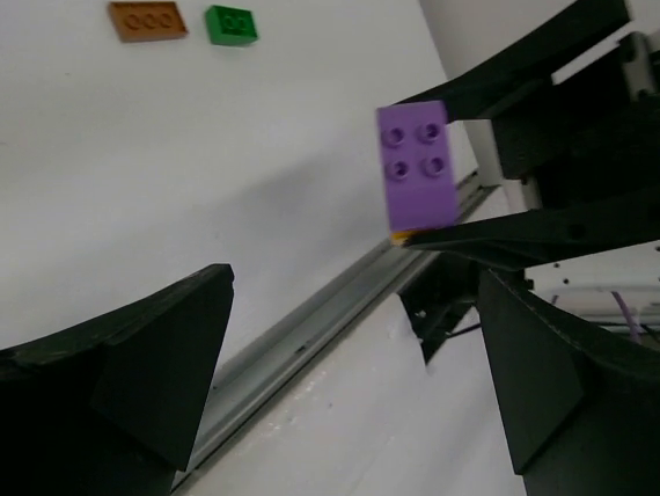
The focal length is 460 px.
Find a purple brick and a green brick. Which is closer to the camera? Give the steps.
Purple brick: pixel (412, 133), depth ≈ 20.8 cm
Green brick: pixel (229, 24), depth ≈ 46.7 cm
Depths: 20.8 < 46.7
Closer to the camera: purple brick
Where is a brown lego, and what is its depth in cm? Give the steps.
Location: (140, 21)
Endpoints: (113, 22), (181, 19)
Span in pixels = √((181 − 113)² + (22 − 19)²) = 68 px
True span ≈ 6.4 cm
Distance from the camera = focal length × true span ÷ span in pixels = 460 × 6.4 ÷ 68 = 43.3 cm
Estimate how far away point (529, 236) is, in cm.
20.5
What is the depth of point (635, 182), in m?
0.200
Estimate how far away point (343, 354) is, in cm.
52.9
